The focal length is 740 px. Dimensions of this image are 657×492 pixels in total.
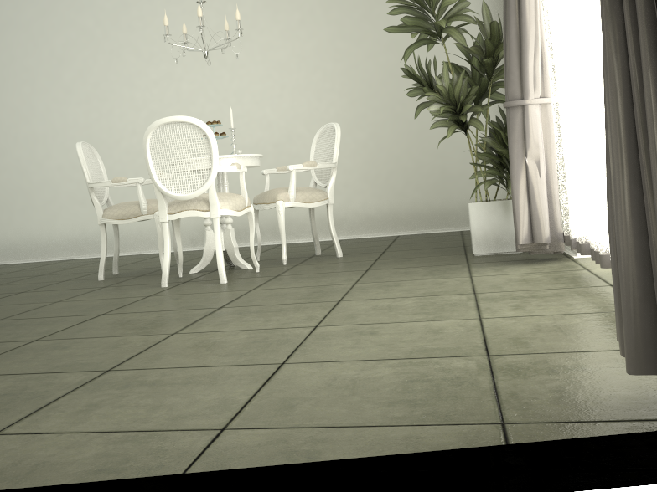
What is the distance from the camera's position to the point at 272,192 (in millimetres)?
5583

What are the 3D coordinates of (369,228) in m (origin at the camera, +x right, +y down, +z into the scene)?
(0.42, -0.18, 7.65)

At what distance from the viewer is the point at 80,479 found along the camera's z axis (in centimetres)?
148

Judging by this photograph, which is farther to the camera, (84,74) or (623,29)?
(84,74)

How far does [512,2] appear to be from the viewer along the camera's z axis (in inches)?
154

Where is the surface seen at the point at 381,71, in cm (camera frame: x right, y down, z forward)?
(55, -179, 748)

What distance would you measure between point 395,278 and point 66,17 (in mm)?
5731

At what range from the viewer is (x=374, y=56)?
7482mm

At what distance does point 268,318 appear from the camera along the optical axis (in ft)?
10.5

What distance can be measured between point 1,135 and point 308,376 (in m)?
7.31

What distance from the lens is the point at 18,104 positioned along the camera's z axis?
26.8 feet

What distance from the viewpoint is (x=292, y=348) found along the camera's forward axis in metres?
2.54

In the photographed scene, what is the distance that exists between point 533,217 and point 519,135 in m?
0.47

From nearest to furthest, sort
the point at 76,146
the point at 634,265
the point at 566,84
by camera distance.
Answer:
the point at 634,265 < the point at 566,84 < the point at 76,146

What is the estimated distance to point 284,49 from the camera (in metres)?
7.62

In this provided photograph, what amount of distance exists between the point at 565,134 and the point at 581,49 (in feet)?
2.76

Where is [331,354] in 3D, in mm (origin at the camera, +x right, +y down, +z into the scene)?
(8, 343, 2406)

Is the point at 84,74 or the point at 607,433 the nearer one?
the point at 607,433

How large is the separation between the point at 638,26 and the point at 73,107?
7471mm

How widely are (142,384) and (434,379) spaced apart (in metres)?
0.85

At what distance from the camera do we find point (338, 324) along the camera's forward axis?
2920mm

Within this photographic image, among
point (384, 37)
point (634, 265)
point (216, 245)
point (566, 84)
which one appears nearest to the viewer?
point (634, 265)
